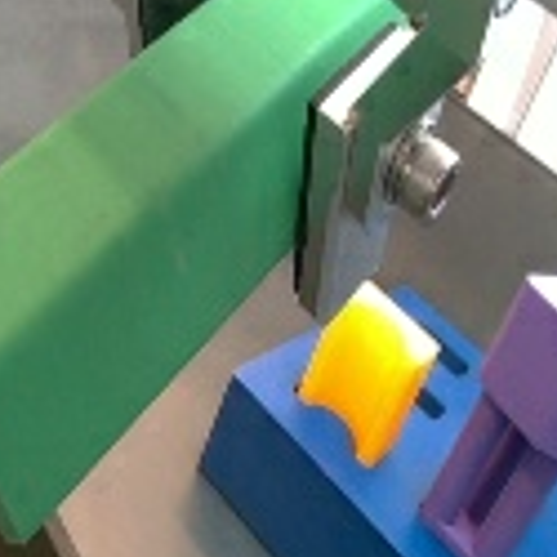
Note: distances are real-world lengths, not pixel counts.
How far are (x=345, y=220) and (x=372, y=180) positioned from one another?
1.0 centimetres

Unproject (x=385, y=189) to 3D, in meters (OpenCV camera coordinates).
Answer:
(0.018, -0.011, 0.119)

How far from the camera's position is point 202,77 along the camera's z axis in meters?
0.112

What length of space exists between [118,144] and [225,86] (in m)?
0.019

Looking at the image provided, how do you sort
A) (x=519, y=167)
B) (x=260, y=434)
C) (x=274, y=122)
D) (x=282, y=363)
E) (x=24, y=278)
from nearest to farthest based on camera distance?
(x=24, y=278) → (x=274, y=122) → (x=260, y=434) → (x=282, y=363) → (x=519, y=167)

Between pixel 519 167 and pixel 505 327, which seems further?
pixel 519 167

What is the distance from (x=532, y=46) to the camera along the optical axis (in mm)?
657

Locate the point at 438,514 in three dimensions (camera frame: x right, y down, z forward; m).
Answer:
(0.075, 0.084, 0.331)

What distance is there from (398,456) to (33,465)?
0.292m

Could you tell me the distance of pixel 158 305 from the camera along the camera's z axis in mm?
106

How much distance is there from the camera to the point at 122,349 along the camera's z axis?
10.3cm

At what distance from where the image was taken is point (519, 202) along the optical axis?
1.859 ft

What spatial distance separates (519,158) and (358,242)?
0.478m

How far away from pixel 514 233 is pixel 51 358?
0.522m

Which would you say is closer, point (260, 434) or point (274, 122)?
point (274, 122)

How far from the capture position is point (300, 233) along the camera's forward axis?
13.1cm

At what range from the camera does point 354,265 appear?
0.131 meters

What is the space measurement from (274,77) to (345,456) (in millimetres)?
250

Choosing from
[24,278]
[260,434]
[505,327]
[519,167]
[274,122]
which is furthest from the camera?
[519,167]

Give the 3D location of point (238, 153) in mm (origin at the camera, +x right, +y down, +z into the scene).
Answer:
(-6, -14, 109)

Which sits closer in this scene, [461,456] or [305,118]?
[305,118]

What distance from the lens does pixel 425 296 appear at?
59.9cm

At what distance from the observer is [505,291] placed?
569mm
